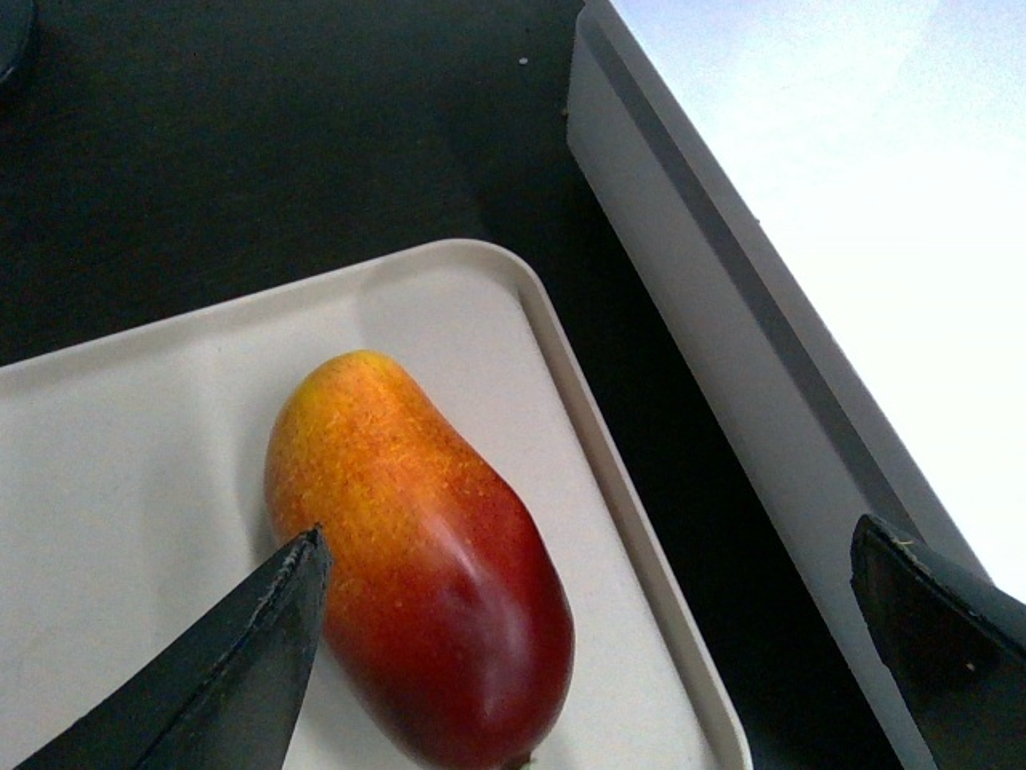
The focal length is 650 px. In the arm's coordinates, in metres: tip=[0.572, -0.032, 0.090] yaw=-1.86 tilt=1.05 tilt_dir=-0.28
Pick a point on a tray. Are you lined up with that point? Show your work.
Tray: pixel (130, 483)
Going straight down, the gripper lands at: (574, 625)
Gap right in the picture: about -0.143 m
Gap up in the picture: about 0.054 m
Picture right, in the arm's axes = (cos(yaw), sin(yaw)) = (cos(-1.86), sin(-1.86)) = (-0.285, -0.958)
Picture up, in the arm's axes = (-sin(yaw), cos(yaw)) = (0.958, -0.285)
Move = gap right * picture right + gap up * picture up = -0.143 * (-0.285, -0.958) + 0.054 * (0.958, -0.285) = (0.092, 0.122) m
New position = tip + move = (0.572, -0.032) + (0.092, 0.122) = (0.664, 0.090) m
Distance to move = sqrt(0.092^2 + 0.122^2) = 0.153 m
Lined up (within 0.02 m)? 0.153 >= 0.02, so no
